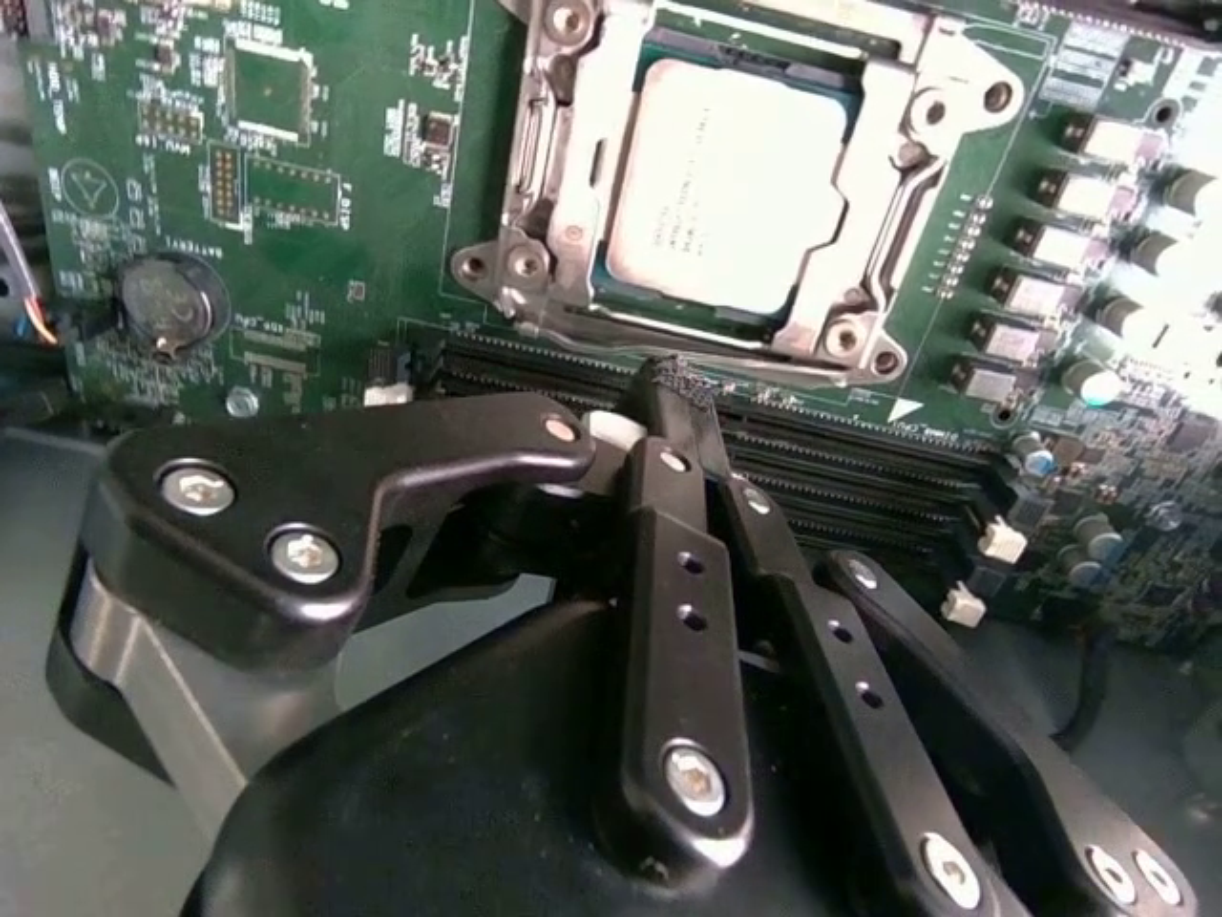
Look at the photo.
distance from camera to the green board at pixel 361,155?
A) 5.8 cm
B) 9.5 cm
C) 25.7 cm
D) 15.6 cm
D) 15.6 cm
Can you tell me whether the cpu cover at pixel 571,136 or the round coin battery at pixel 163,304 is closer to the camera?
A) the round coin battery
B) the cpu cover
B) the cpu cover
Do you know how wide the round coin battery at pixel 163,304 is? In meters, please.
0.024 m
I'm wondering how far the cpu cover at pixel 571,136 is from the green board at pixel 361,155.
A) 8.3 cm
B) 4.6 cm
B) 4.6 cm
